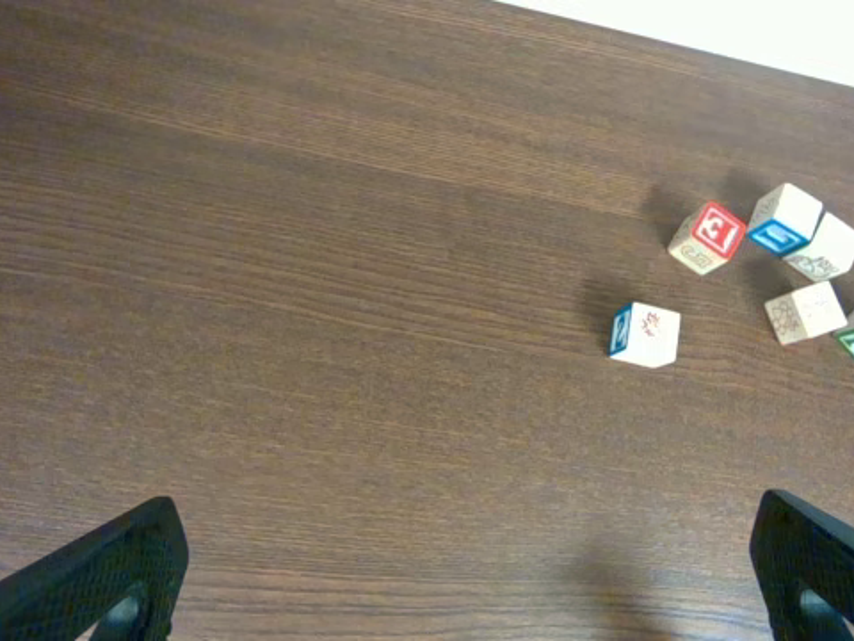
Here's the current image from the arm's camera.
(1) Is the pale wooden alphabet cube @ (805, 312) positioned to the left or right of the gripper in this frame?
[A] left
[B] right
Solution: B
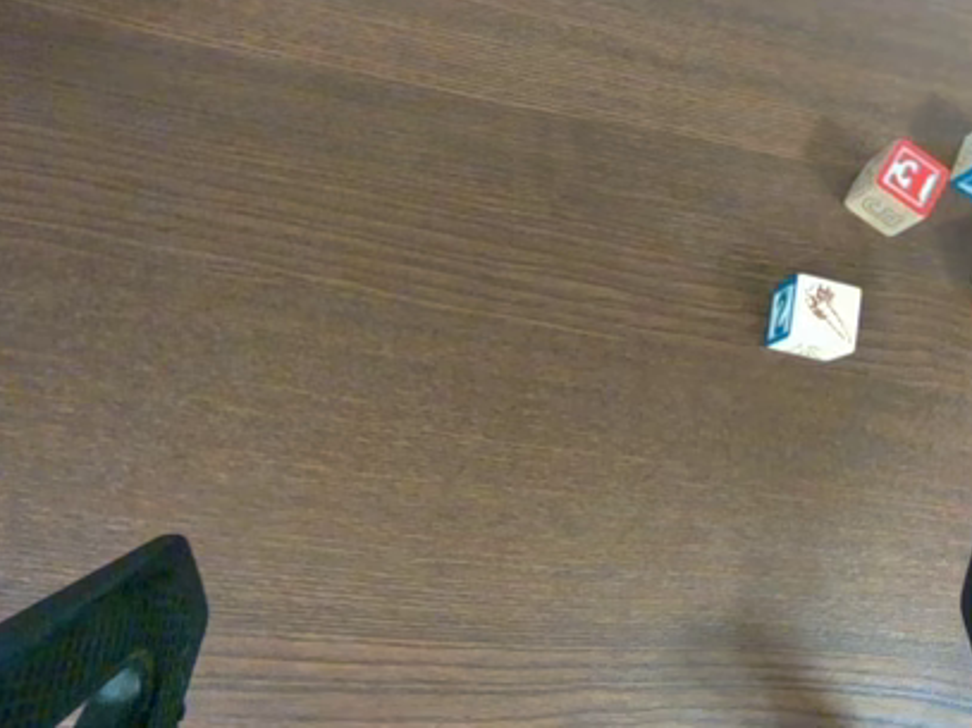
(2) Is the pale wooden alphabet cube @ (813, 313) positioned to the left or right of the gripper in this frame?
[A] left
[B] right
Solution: B
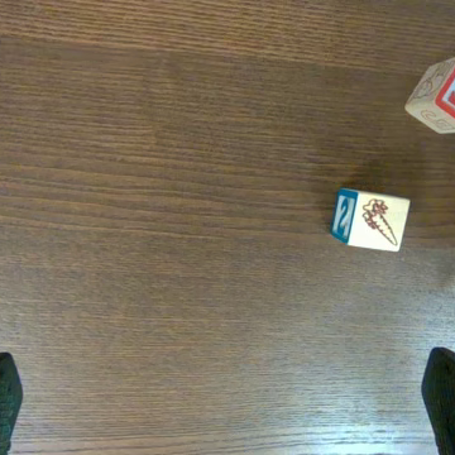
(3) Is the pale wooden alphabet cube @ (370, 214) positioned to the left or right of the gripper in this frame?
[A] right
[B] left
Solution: A
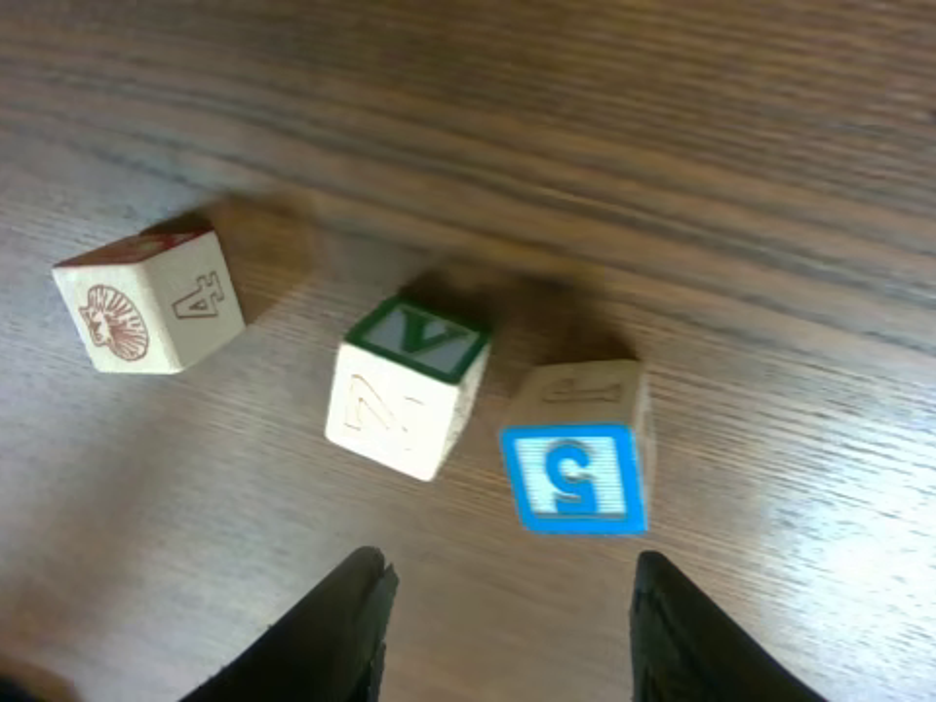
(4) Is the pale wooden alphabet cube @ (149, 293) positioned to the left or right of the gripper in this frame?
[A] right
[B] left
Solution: B
